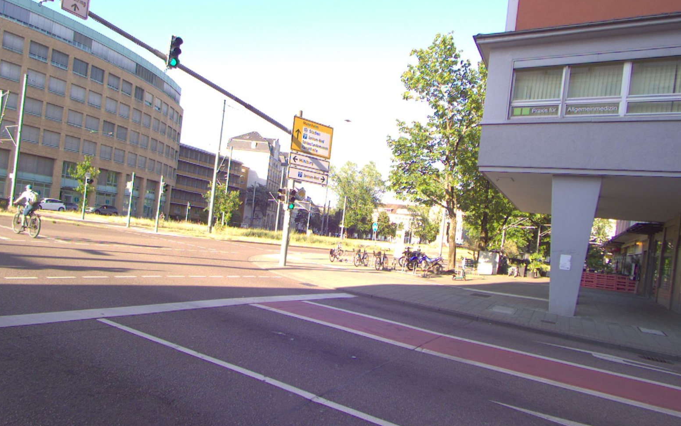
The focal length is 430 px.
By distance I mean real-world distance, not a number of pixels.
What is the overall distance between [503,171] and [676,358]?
21.6 feet

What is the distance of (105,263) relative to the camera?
10.9 meters

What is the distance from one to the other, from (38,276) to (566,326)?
12.1 metres

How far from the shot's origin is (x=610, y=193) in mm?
15555

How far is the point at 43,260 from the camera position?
10031 mm

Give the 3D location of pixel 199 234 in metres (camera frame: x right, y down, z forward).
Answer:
(-10.61, 1.60, 32.10)

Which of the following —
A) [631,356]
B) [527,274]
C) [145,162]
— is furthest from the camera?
[145,162]

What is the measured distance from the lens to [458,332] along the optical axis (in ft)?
29.5

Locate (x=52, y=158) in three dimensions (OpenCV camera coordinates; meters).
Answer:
(-39.81, -7.18, 58.58)

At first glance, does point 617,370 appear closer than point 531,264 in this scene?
Yes

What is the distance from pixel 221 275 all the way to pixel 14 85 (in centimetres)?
5934

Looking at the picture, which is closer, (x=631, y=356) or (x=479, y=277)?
(x=631, y=356)

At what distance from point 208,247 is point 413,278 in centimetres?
1080

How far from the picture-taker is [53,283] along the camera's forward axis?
24.6 feet

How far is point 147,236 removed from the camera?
78.3 ft

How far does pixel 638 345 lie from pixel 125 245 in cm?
1689

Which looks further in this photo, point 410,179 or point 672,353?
point 410,179

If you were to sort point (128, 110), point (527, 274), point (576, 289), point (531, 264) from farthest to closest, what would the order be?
1. point (128, 110)
2. point (527, 274)
3. point (531, 264)
4. point (576, 289)

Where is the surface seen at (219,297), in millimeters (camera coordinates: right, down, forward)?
(-2464, 1653, 8615)

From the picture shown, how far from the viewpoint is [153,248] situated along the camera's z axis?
17522 millimetres

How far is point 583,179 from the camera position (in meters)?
13.2

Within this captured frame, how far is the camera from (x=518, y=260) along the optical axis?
38513mm

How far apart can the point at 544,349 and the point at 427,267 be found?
1453 cm
